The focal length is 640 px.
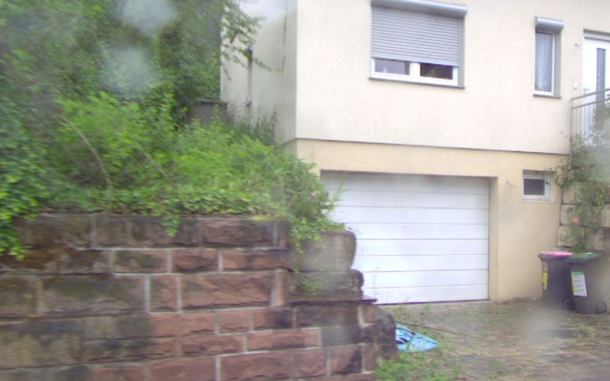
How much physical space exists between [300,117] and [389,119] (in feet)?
4.84

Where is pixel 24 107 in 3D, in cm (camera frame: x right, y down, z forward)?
(-199, -57, 499)

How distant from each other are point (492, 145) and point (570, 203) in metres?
1.76

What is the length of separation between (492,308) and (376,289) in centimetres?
204

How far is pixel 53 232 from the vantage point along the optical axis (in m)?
4.67

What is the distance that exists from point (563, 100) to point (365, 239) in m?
4.47

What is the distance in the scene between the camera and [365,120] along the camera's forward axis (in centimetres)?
1029

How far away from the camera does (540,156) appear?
11209mm

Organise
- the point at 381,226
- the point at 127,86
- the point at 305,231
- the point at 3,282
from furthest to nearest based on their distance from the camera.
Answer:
1. the point at 381,226
2. the point at 127,86
3. the point at 305,231
4. the point at 3,282

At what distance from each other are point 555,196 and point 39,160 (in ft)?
29.4

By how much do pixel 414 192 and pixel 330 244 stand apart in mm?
5205

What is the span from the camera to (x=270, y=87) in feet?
37.9

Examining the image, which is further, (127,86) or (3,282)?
(127,86)

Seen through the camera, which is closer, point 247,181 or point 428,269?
point 247,181

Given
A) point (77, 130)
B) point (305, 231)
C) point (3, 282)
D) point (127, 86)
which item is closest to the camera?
point (3, 282)

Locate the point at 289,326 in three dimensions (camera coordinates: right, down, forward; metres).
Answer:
(-0.11, 1.00, 4.91)

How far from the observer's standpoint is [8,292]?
14.7 ft

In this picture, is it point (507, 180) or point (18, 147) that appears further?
point (507, 180)

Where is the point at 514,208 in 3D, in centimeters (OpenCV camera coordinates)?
(376, 29, 1102)

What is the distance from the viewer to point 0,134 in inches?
186

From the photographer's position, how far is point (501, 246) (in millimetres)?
10940

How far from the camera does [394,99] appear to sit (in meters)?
10.4

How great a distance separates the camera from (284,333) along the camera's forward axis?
4867 millimetres
